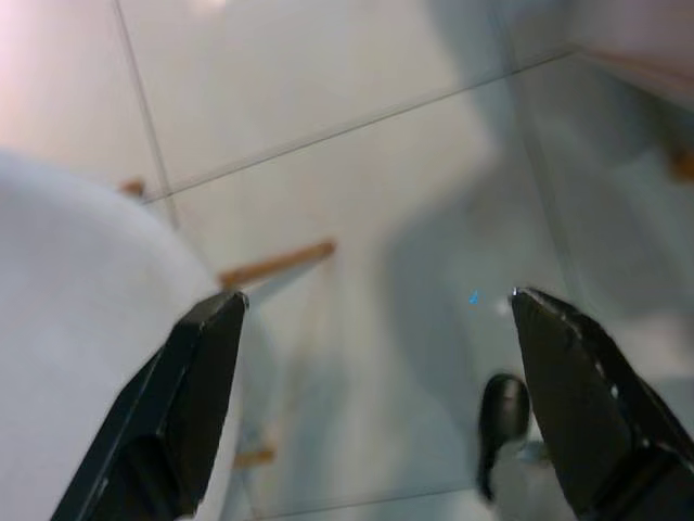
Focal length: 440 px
Straight-line distance, the surface at (153, 405) to the surface at (565, 350): 7.5 centimetres.
The surface at (103, 477) appears at a camera distance of 6.3 centimetres.
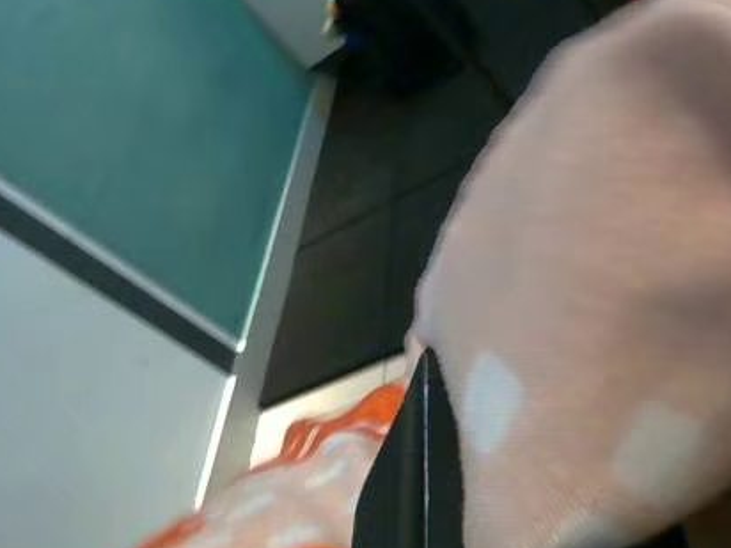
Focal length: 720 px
Straight-line distance, the surface at (492, 534) to the pillow cloth located at (648, 295): 2.4 centimetres.
The pillow cloth located at (648, 295) appears at a camera distance of 5.7 centimetres.
